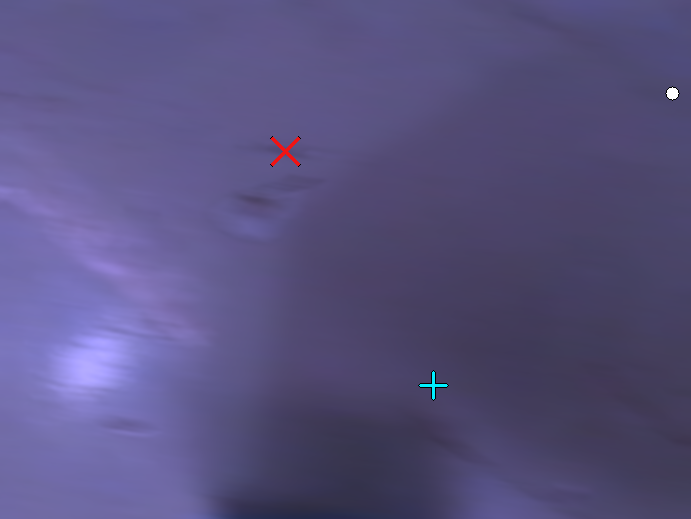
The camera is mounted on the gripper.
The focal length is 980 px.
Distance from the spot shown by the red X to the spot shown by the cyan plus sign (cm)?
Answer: 3.3 centimeters
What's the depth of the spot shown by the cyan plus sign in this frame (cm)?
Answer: 12.0 centimeters
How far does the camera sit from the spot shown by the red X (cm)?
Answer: 11.8 centimeters
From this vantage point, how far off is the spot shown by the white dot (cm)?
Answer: 10.9 centimeters
